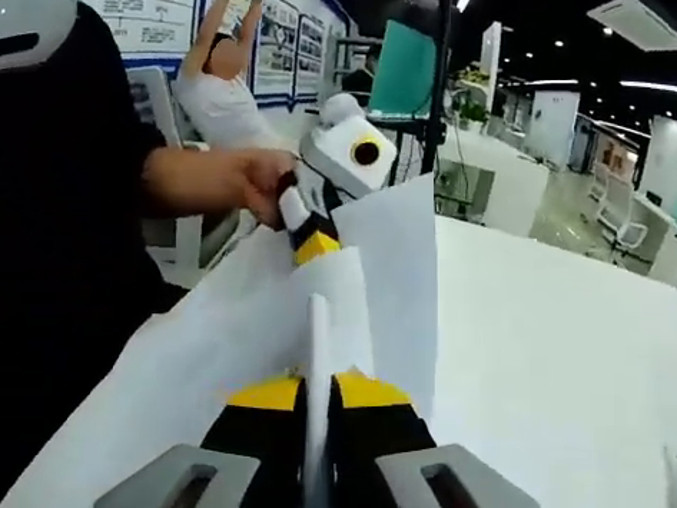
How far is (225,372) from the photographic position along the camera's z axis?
0.204m

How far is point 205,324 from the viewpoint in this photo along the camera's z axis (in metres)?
0.243

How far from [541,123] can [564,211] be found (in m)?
2.128

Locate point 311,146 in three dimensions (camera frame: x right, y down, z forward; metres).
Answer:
(-0.023, -0.093, 0.248)

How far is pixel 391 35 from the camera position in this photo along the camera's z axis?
21.55 inches

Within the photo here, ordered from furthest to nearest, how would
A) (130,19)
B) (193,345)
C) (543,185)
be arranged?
(543,185)
(130,19)
(193,345)

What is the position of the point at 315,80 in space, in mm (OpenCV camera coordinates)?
(-288, -2407, 3692)

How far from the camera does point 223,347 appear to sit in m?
0.222

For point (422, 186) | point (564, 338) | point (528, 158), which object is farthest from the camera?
point (528, 158)

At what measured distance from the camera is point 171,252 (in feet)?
2.260

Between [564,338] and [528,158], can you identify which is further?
[528,158]

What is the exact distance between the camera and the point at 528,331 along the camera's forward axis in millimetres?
285

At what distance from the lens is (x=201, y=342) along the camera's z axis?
226mm

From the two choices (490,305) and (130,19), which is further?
(130,19)

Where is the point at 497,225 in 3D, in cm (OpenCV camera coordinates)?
(105.5, -17.7, 179.3)

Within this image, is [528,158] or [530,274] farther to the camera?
[528,158]

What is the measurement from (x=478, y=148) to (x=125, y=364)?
193.2 centimetres

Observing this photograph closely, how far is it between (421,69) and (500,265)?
0.585 meters

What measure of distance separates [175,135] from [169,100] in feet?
0.256

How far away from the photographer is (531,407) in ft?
0.658

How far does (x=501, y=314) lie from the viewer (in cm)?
30.8

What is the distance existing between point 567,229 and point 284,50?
3905 mm

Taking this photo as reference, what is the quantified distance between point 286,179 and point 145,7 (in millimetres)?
1668
